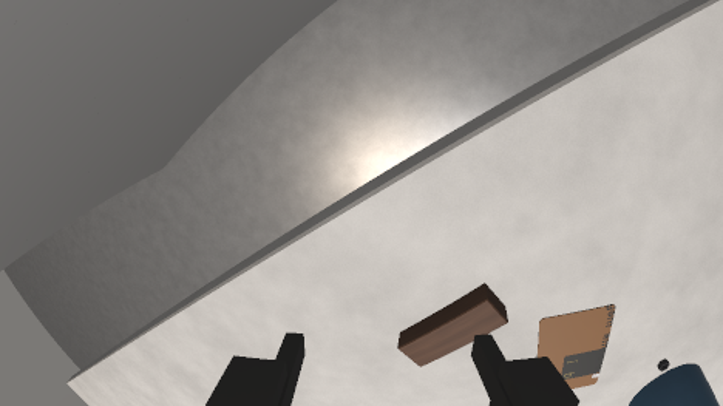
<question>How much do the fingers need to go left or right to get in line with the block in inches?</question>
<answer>right 1.6 inches</answer>
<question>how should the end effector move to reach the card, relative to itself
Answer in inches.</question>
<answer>right 5.3 inches, down 2.1 inches, forward 2.4 inches</answer>
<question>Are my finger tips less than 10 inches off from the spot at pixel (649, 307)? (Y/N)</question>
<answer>Y</answer>
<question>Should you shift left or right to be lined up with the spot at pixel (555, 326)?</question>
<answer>right</answer>
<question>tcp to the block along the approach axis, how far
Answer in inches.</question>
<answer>2.3 inches</answer>
